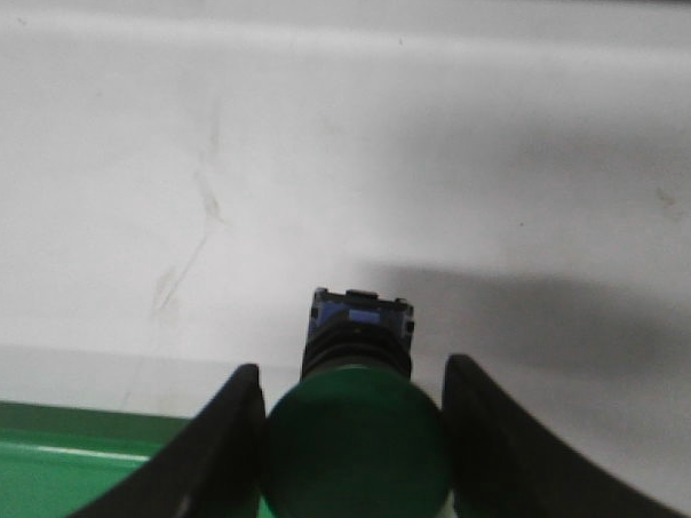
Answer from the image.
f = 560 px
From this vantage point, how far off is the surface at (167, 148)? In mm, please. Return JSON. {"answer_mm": 224}
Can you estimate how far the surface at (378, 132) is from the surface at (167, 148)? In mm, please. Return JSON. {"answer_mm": 84}
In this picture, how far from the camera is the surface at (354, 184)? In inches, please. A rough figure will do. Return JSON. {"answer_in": 9}
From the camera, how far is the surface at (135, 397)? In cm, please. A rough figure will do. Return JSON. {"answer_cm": 23}
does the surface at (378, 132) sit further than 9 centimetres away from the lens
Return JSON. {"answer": true}
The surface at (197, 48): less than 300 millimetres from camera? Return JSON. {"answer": true}
